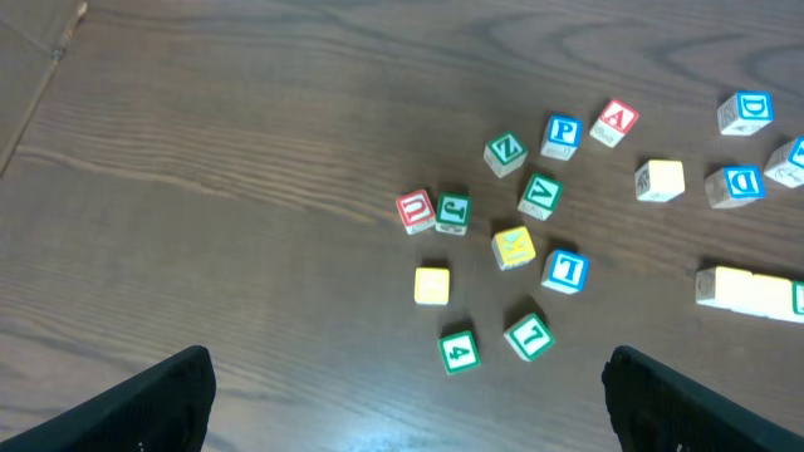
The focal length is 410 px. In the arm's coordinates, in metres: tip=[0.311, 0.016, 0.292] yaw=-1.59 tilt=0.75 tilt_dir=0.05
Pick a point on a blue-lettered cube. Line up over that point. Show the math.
Blue-lettered cube: pixel (565, 274)
Going straight down, the gripper lands at: (424, 354)
Error right in the picture ~ 0.127 m
Error up in the picture ~ 0.069 m
Picture right, in the arm's axes = (cos(yaw), sin(yaw)) = (cos(-1.59), sin(-1.59)) = (-0.019, -1.000)
Picture up, in the arm's axes = (-sin(yaw), cos(yaw)) = (1.000, -0.019)
Move = error right * picture right + error up * picture up = 0.127 * (-0.019, -1.000) + 0.069 * (1.000, -0.019) = (0.067, -0.128) m
New position = tip + move = (0.311, 0.016) + (0.067, -0.128) = (0.378, -0.112) m
Distance to move = sqrt(0.067**2 + (-0.128)**2) = 0.144 m
Lined up to begin with (within 0.02 m)? 0.144 >= 0.02, so no
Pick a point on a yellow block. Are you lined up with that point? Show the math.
Yellow block: pixel (431, 293)
Going straight down, the gripper lands at: (424, 354)
Error right in the picture ~ 0.007 m
Error up in the picture ~ 0.054 m
Picture right, in the arm's axes = (cos(yaw), sin(yaw)) = (cos(-1.59), sin(-1.59)) = (-0.019, -1.000)
Picture up, in the arm's axes = (-sin(yaw), cos(yaw)) = (1.000, -0.019)
Move = error right * picture right + error up * picture up = 0.007 * (-0.019, -1.000) + 0.054 * (1.000, -0.019) = (0.054, -0.008) m
New position = tip + move = (0.311, 0.016) + (0.054, -0.008) = (0.365, 0.008) m
Distance to move = sqrt(0.054**2 + (-0.008)**2) = 0.055 m
Lined up (within 0.02 m)? 0.055 >= 0.02, so no
